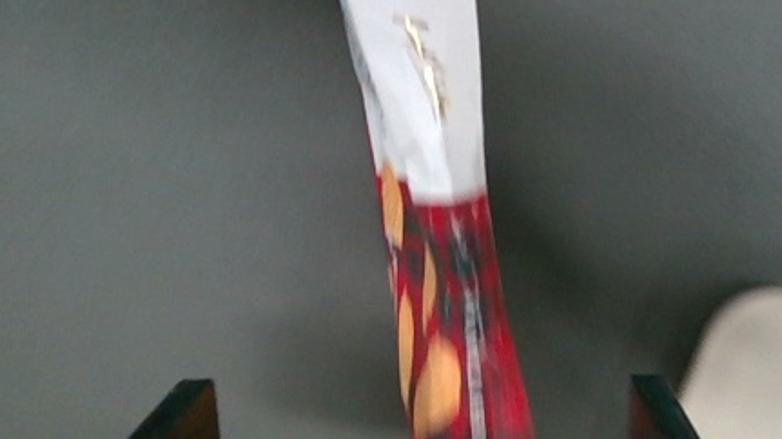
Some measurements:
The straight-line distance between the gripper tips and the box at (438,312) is 0.05 m.
